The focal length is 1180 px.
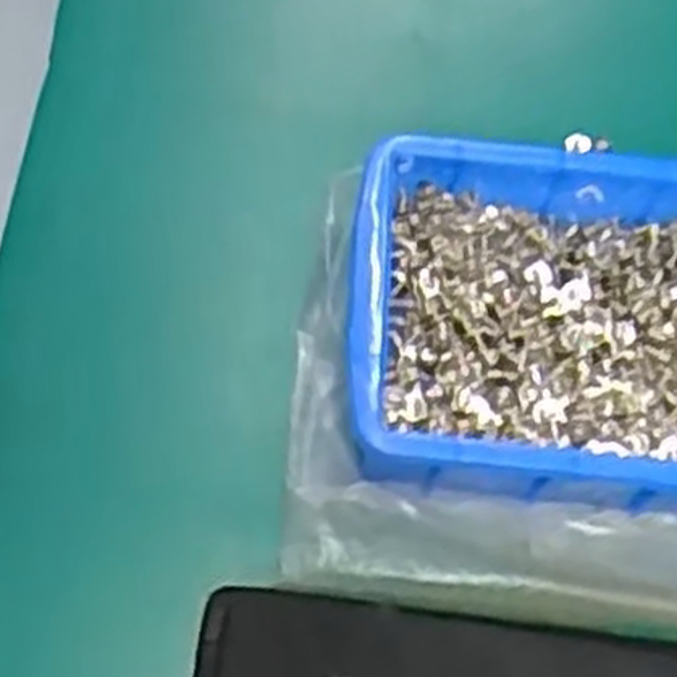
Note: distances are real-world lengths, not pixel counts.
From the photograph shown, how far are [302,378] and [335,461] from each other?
0.097ft

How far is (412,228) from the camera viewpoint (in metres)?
0.35

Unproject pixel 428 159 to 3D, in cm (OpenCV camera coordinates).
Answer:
(2.7, -5.4, 35.6)

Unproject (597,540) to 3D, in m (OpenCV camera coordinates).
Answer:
(0.075, 0.057, 0.364)

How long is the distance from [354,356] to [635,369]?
0.09m

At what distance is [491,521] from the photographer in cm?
35.8

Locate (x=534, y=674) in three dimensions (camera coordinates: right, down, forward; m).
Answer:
(0.050, 0.085, 0.325)

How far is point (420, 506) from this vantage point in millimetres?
354

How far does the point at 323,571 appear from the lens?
34.6 cm

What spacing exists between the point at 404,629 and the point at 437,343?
0.08m

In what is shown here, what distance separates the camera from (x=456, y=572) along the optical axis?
34.8 centimetres

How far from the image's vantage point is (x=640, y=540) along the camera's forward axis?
36.5 cm

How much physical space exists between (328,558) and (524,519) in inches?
2.34

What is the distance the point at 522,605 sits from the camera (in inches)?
13.61

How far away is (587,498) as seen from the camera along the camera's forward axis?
36.5 cm

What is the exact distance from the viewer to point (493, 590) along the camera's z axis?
0.35 m

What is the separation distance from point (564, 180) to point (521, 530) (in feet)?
0.34
